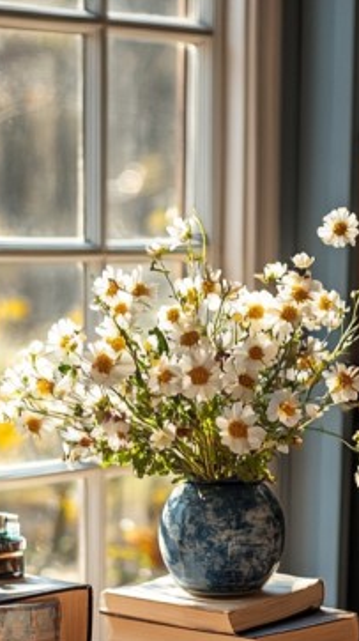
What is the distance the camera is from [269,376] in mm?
2564

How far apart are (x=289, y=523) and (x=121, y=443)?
2.28 ft

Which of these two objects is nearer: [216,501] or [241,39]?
[216,501]

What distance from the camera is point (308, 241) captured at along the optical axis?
3173mm

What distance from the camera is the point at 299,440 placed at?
257cm

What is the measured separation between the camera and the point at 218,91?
10.3ft

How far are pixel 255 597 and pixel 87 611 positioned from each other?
0.82 ft

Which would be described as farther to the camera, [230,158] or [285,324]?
[230,158]

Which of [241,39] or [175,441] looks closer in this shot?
[175,441]

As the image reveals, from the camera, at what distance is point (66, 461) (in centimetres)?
264

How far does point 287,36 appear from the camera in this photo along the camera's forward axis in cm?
318

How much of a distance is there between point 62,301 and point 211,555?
57 cm

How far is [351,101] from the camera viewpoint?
309cm

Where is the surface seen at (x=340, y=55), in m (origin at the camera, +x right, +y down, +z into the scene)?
(0.25, -0.41, 3.11)

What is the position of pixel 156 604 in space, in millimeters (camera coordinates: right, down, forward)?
(-30, 370, 2569)

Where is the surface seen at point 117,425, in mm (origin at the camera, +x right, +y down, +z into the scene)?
(-79, 135, 2534)

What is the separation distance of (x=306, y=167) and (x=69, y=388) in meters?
0.75

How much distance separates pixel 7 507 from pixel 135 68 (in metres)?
0.71

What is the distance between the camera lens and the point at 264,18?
3.14m

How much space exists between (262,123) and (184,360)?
76cm

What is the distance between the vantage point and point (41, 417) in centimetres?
260
